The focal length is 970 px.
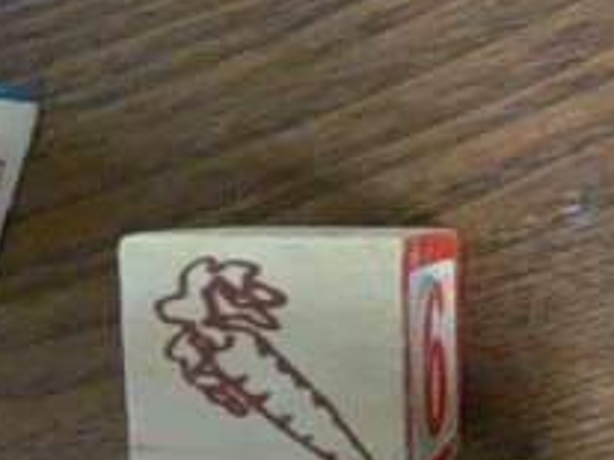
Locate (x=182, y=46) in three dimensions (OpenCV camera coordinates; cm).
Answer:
(-1.6, -2.5, 14.3)

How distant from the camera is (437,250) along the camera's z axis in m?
0.117

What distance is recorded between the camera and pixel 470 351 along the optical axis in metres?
0.130

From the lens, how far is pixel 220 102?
0.142 meters

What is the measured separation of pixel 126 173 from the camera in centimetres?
14.7

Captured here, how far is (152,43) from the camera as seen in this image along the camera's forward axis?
145 mm

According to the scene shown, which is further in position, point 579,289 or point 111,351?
point 111,351

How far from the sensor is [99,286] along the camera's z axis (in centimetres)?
14.9

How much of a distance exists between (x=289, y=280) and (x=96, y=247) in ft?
0.174

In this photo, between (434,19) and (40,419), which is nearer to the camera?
(434,19)

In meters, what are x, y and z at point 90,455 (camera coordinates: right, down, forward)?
(-0.031, 0.033, 0.150)

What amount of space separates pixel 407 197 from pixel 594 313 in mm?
30

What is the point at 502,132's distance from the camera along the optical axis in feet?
0.421

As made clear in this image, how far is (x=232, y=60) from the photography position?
5.54 inches

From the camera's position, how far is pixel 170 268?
0.108 meters

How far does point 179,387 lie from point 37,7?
2.67 inches

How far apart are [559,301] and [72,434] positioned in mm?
74

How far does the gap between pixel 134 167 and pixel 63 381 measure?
1.31 inches

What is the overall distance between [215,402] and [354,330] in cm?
1.7

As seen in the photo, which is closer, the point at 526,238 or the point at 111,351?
the point at 526,238

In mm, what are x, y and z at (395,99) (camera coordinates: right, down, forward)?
(12, -18, 133)
